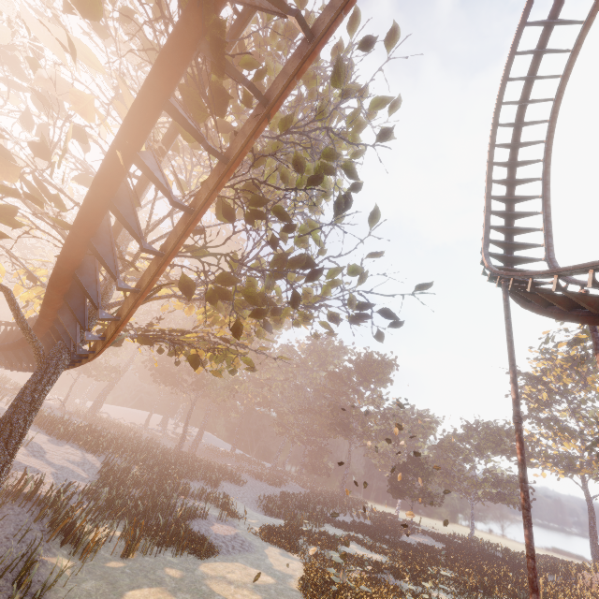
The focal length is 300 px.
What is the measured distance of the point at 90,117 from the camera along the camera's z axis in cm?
362

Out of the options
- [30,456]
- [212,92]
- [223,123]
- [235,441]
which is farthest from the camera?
[235,441]

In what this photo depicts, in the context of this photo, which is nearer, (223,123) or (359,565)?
(223,123)

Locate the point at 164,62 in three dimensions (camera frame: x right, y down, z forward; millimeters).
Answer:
(-1784, -3130, 3951)

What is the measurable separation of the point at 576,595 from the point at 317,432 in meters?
54.8

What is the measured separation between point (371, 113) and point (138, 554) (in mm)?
22256

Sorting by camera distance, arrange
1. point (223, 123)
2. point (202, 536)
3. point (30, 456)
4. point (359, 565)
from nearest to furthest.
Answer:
point (223, 123)
point (202, 536)
point (30, 456)
point (359, 565)

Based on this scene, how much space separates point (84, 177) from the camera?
7973mm

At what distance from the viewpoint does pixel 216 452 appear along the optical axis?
69.1 metres

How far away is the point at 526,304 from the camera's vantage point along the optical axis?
935 centimetres

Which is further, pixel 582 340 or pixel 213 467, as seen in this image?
pixel 213 467

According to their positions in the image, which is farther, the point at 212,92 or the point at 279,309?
the point at 279,309

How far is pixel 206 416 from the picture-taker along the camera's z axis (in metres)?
57.6

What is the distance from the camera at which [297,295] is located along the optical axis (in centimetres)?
709

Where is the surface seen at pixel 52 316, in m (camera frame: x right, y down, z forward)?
(-5.76, 0.40, 7.00)

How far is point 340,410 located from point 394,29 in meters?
51.2

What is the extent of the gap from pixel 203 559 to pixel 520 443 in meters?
16.2

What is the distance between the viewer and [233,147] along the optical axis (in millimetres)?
4266

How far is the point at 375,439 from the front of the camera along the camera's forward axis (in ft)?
171

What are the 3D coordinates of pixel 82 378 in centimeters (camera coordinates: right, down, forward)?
(-4451, 1625, 6153)

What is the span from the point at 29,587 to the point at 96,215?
10.9m

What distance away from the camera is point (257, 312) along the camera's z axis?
6.95 m

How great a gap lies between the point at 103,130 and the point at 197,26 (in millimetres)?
9170
